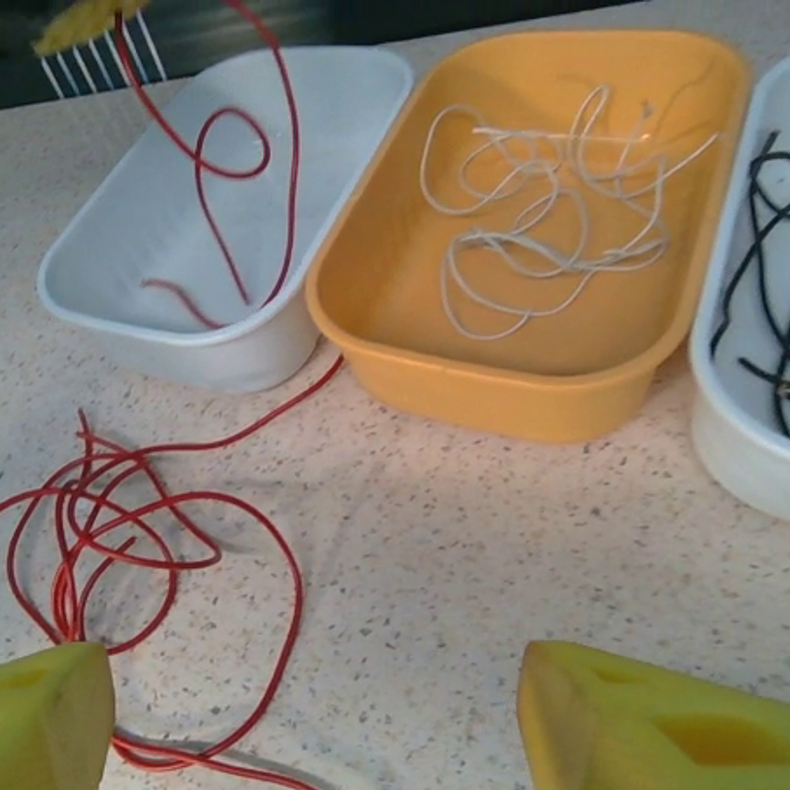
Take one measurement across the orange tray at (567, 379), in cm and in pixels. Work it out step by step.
Physical span: about 16.5 cm
Edge pixels: (365, 176), (706, 261)
Span in pixels = sqrt((706 - 365)^2 + (261 - 176)^2) = 351 px
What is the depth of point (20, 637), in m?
0.328
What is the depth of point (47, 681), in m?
0.078
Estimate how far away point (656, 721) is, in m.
0.069
